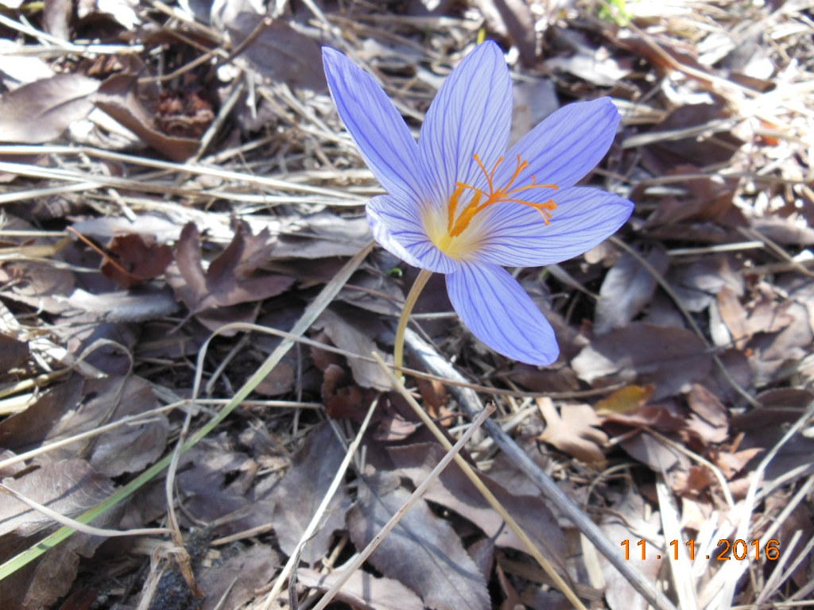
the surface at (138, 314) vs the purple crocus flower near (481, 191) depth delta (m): 0.027
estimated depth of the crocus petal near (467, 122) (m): 0.168
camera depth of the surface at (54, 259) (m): 0.199
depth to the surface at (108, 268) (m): 0.195
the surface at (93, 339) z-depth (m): 0.190
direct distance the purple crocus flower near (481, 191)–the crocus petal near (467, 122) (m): 0.015
